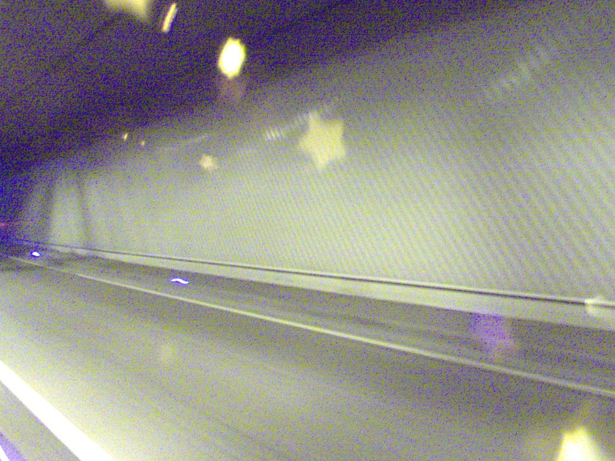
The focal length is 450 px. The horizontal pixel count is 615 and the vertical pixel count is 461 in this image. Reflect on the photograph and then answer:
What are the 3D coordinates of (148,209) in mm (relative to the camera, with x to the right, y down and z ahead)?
(-4327, -575, 12815)

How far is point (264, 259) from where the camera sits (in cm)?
916

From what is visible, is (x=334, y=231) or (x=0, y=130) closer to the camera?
(x=334, y=231)

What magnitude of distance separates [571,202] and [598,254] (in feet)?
2.04

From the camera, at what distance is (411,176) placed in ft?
20.9

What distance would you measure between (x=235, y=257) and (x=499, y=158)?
20.2 ft

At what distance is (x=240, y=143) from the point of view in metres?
9.42

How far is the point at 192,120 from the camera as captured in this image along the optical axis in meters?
10.7

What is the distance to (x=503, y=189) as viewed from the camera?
17.7 ft

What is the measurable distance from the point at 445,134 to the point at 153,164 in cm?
881

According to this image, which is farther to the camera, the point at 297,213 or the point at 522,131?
the point at 297,213

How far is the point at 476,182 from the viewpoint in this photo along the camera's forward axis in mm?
5678

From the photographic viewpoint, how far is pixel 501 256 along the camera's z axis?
17.9 feet

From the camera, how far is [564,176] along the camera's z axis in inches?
192

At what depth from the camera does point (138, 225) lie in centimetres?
1335

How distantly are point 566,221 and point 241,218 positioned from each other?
248 inches

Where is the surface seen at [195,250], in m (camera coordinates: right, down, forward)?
(-2.62, 0.46, 11.03)

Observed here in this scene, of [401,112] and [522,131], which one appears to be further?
[401,112]

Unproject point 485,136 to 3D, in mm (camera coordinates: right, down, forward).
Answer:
(2256, -1155, 5509)

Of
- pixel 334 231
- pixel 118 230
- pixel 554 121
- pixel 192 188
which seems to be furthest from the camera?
pixel 118 230

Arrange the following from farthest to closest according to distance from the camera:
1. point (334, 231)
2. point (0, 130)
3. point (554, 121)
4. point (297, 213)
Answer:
1. point (0, 130)
2. point (297, 213)
3. point (334, 231)
4. point (554, 121)

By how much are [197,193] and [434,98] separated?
6.55 meters

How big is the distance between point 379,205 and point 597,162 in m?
3.00
